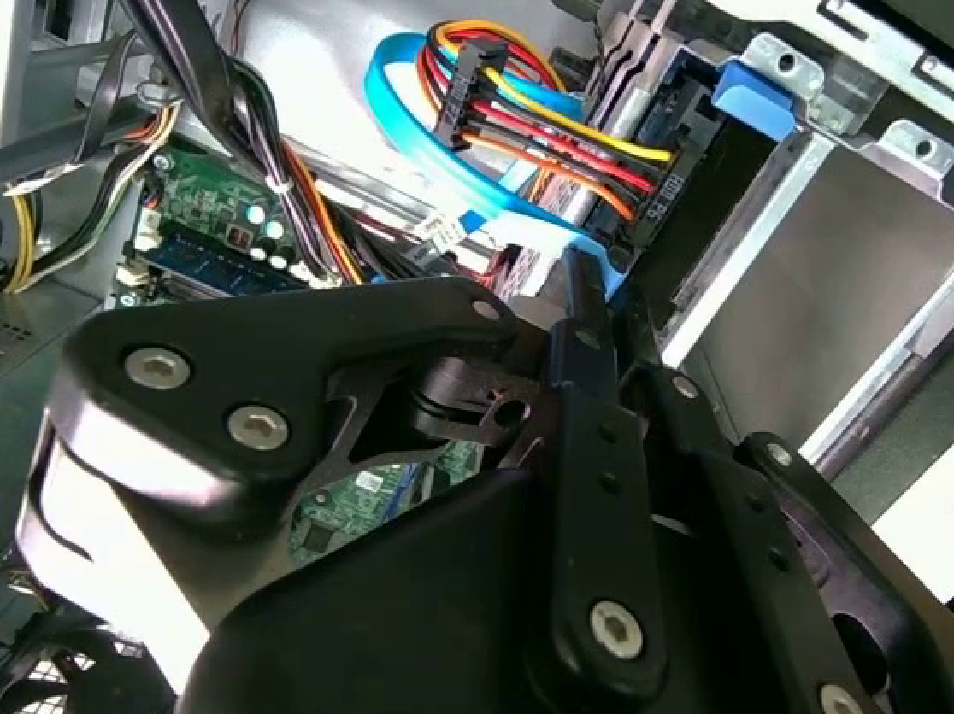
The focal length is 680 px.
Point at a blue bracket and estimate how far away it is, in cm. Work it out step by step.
Position in the image: (746, 94)
Edges: (721, 81), (793, 122)
Apparent size = √((793 − 721)² + (122 − 81)²) = 83 px
Real size ≈ 1.7 cm
Depth = focal length × real size / apparent size = 680 × 1.7 / 83 = 13.9 cm
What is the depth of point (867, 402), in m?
0.161
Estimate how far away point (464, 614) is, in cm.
6.8
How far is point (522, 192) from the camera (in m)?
0.245
